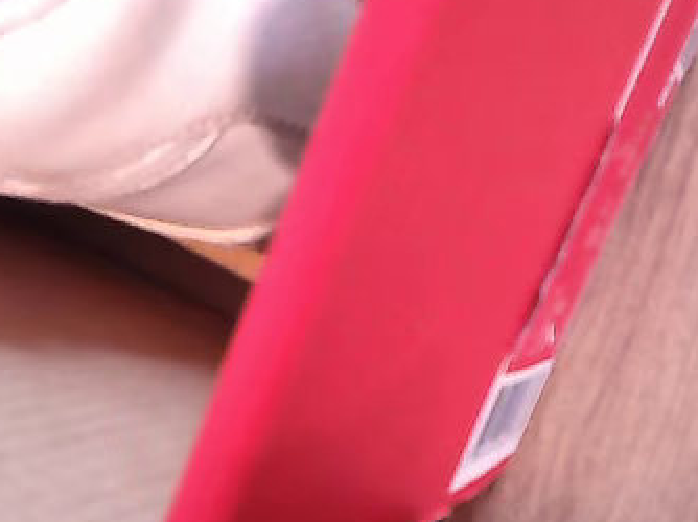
Operator: Give the depth of the surface at [671, 247] relative to the camera.
A) 27 centimeters
B) 17 centimeters
C) 42 centimeters
Robot: B
Operator: ok so the surface at [272, 416] and the surface at [627, 293], which one is further away from the camera in this shot
A) the surface at [272, 416]
B) the surface at [627, 293]
Robot: B
Operator: What depth does the camera see the surface at [180, 138] at?
A) 7 centimeters
B) 28 centimeters
C) 13 centimeters
D) 58 centimeters
Robot: C
Operator: The surface at [389, 470] or the surface at [233, 259]: which one is farther away from the camera?
A) the surface at [389, 470]
B) the surface at [233, 259]
Robot: B
Operator: distance camera the surface at [544, 470]
A) 33 centimeters
B) 18 centimeters
Robot: B
